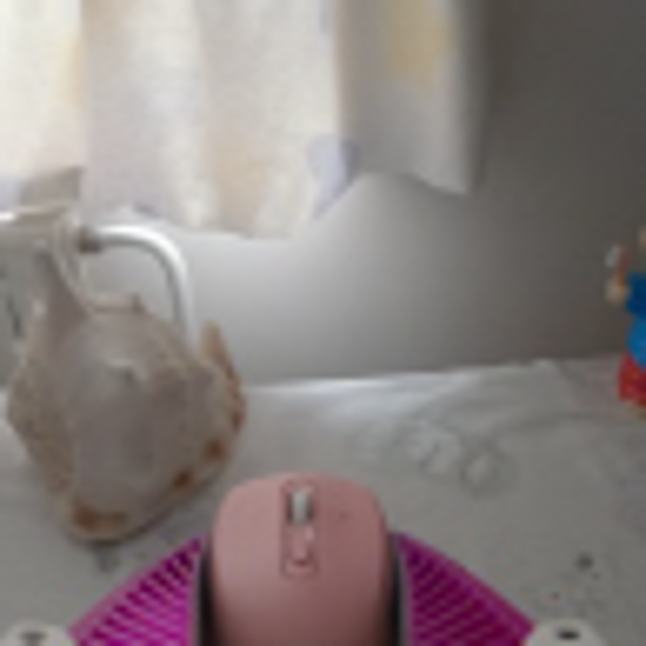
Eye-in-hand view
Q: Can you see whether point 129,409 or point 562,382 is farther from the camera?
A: point 562,382
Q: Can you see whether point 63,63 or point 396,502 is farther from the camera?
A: point 63,63
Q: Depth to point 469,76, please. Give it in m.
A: 0.544
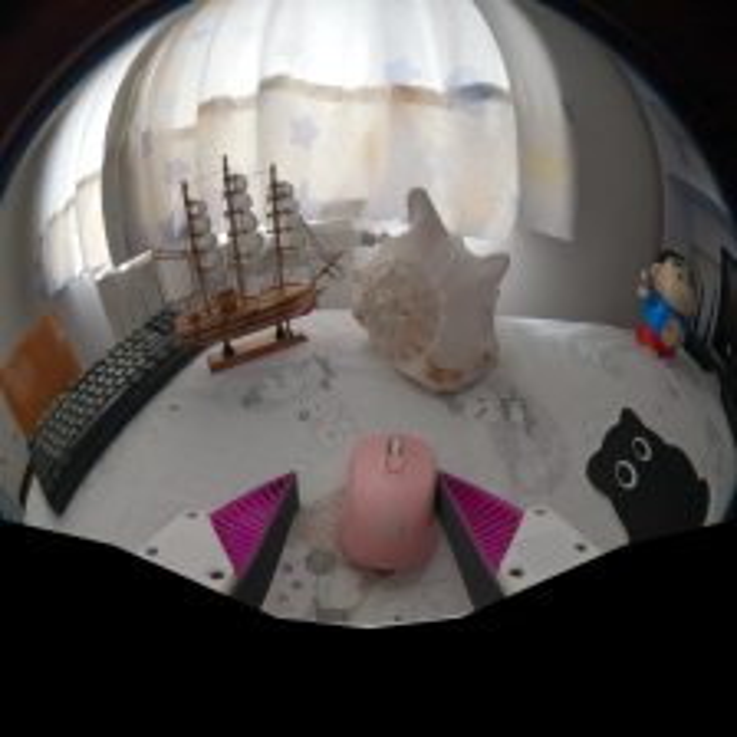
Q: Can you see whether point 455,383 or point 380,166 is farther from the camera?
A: point 380,166
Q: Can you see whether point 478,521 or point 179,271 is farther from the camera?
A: point 179,271
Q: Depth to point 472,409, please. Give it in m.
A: 0.268
